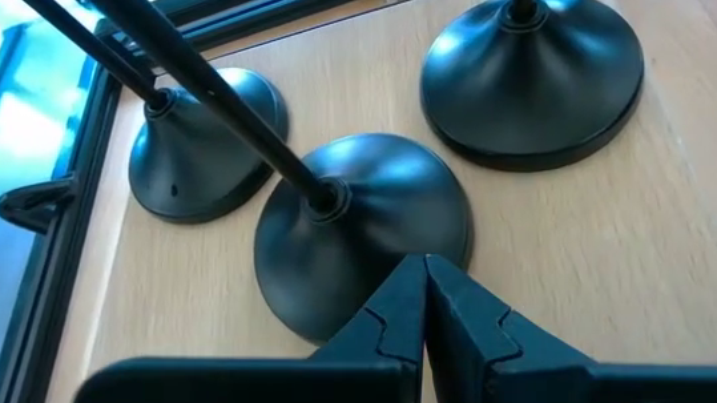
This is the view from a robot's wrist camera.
Which sits further from the lens, point column 232, row 23 or point column 515, row 77? Return JSON.
=> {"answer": "point column 232, row 23"}
Which sits further from the lens, point column 459, row 65 or point column 71, row 233? Return JSON.
=> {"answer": "point column 71, row 233"}
Which sits further from the lens, point column 697, row 230 or point column 60, row 298? Return JSON.
=> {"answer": "point column 60, row 298"}
Guess how far point column 140, row 11 is from the lens. Use metres. Return JSON.
=> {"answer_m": 0.065}
